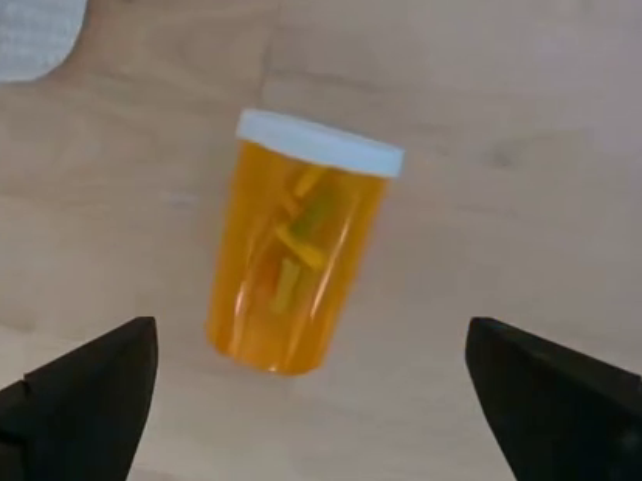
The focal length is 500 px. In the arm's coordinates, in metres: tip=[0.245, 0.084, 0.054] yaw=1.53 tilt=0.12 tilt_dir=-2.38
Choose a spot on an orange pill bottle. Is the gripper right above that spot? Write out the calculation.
Orange pill bottle: at (298, 249)
Spot straight below the gripper: (308, 278)
Error right in the image ≈ -0.003 m
Error up in the image ≈ 0.010 m
Image right, in the arm's axes = (cos(yaw), sin(yaw)) = (cos(1.53), sin(1.53)) = (0.041, 0.999)
Image up, in the arm's axes = (-sin(yaw), cos(yaw)) = (-0.999, 0.041)
Move = error right · image right + error up · image up = -0.003 · (0.041, 0.999) + 0.010 · (-0.999, 0.041) = (-0.010, -0.003) m
New position = tip + move = (0.245, 0.084) + (-0.010, -0.003) = (0.235, 0.081) m
Distance to move = √((-0.010)² + (-0.003)²) = 0.010 m
Lined up (within 0.02 m)? 0.010 < 0.02, so yes
